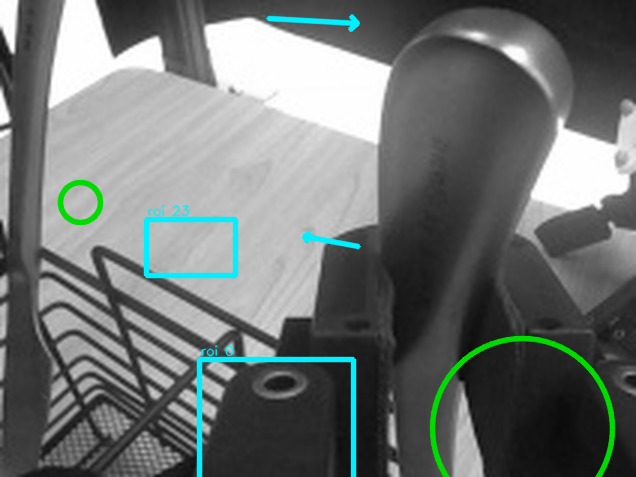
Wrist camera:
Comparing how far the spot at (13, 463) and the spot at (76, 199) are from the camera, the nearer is the spot at (13, 463).
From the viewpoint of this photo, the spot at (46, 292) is 0.39 m away.
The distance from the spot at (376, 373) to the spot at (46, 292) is 0.35 m.
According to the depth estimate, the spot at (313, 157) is 0.48 m from the camera.
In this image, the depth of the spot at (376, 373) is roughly 0.08 m.
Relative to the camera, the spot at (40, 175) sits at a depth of 0.21 m.
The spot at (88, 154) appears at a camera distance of 0.48 m.
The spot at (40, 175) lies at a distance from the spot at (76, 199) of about 0.24 m.
